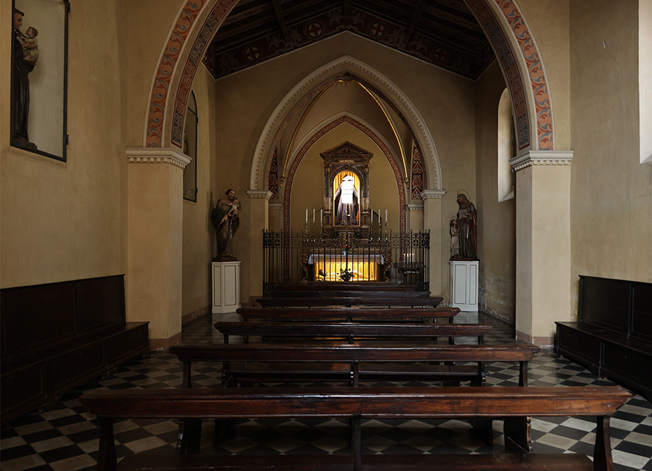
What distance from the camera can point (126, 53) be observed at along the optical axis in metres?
6.77

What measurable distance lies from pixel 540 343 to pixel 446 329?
11.0 ft

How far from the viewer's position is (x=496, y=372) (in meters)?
5.62

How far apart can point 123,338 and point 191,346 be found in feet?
9.04

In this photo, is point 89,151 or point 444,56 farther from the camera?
point 444,56

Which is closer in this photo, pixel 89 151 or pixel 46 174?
pixel 46 174

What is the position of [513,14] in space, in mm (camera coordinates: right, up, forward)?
(2900, 3402, 7008)

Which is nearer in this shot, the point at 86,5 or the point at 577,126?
the point at 86,5

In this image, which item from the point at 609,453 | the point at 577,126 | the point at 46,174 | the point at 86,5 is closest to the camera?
the point at 609,453

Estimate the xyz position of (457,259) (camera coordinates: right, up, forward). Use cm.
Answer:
(319, -59, 1102)

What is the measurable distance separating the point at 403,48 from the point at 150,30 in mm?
6823

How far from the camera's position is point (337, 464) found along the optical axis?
2539 mm

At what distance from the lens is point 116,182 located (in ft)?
21.2

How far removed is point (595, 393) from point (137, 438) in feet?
10.8

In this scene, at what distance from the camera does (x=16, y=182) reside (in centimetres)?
440

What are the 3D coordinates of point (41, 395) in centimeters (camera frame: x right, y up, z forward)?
(-266, -150, 425)

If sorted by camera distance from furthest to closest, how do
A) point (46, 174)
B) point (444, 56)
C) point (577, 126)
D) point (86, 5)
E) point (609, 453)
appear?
point (444, 56) > point (577, 126) > point (86, 5) > point (46, 174) > point (609, 453)

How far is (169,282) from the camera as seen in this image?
22.3 ft

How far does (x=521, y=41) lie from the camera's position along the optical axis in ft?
23.1

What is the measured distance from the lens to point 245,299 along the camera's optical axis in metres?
11.4

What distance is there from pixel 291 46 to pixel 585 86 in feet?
24.0

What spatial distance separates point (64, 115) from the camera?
207 inches

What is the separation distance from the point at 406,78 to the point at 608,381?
8.63 m
